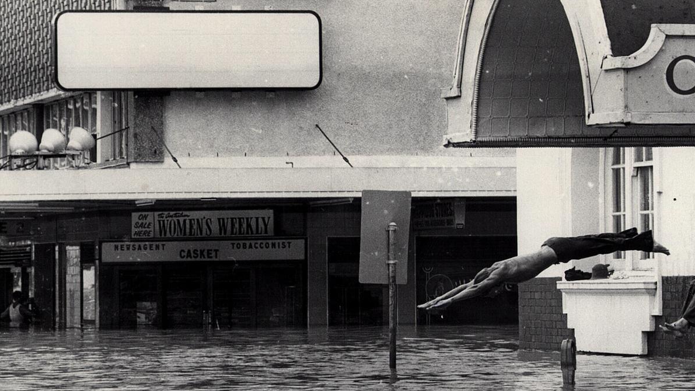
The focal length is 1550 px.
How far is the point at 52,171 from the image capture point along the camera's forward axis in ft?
120

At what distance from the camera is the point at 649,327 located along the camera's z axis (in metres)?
21.4

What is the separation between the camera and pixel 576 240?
9.23 meters

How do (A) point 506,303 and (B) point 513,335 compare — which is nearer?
(B) point 513,335

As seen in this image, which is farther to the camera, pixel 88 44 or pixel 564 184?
pixel 88 44

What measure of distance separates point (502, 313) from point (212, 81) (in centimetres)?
1084

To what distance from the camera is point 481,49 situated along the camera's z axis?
499 inches

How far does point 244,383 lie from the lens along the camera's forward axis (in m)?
18.3

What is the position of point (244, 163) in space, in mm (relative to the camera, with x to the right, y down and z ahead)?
(-2487, -784, 37587)

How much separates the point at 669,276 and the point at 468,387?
483 cm

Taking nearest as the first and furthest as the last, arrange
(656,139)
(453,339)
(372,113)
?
1. (656,139)
2. (453,339)
3. (372,113)

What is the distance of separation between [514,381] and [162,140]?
20612 mm

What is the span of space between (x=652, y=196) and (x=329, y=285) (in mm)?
19817

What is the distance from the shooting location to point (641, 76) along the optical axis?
415 inches

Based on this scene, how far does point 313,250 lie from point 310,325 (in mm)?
2009

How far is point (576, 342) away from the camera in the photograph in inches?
913

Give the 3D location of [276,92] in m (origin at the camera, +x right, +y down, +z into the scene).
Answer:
(-1.72, -2.49, 37.58)

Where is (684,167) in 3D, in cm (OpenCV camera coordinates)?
(450, -37, 2076)

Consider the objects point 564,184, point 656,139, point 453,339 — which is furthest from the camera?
point 453,339

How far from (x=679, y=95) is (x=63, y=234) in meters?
34.8

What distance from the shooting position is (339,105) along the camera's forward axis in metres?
37.8

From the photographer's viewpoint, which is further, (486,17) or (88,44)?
(88,44)

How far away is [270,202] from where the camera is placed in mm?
39685
